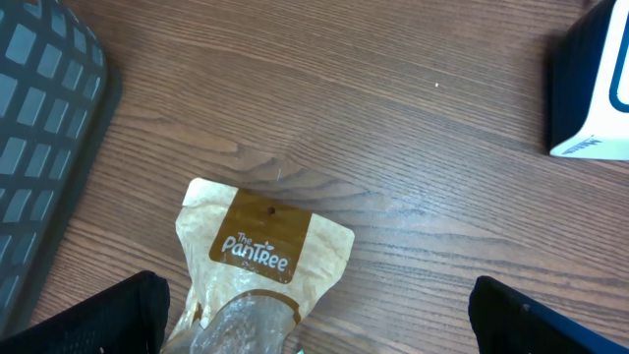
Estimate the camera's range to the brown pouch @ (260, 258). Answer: Approx. 25.0 cm.
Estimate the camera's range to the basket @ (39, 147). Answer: Approx. 23.5 cm.
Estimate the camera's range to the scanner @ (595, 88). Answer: Approx. 23.5 cm.
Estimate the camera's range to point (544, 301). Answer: Approx. 27.9 cm.
